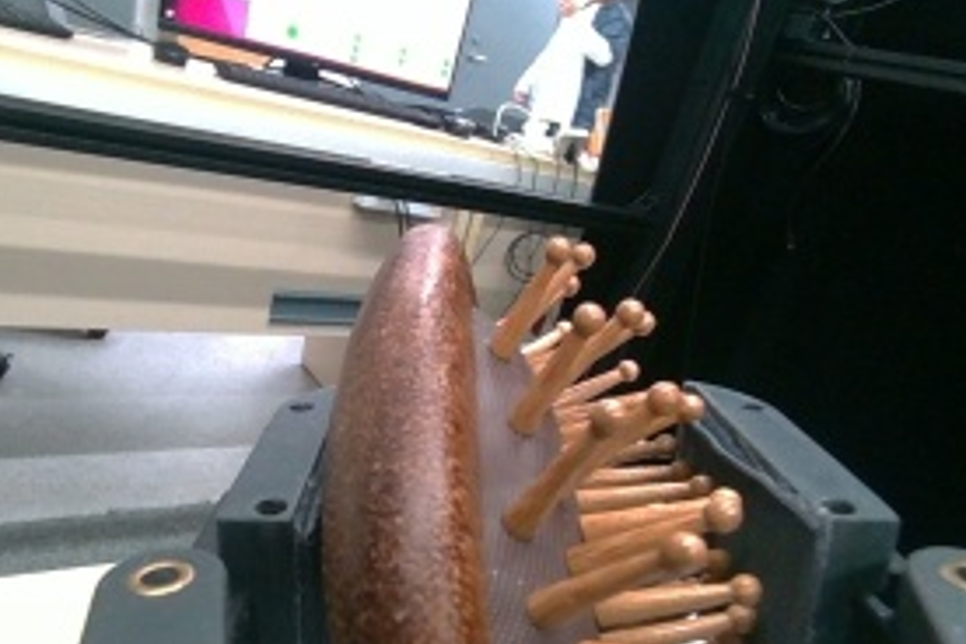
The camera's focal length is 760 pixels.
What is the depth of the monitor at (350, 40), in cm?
155.3
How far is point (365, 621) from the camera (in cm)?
6.7
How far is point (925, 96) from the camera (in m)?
1.11
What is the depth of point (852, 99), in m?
1.20
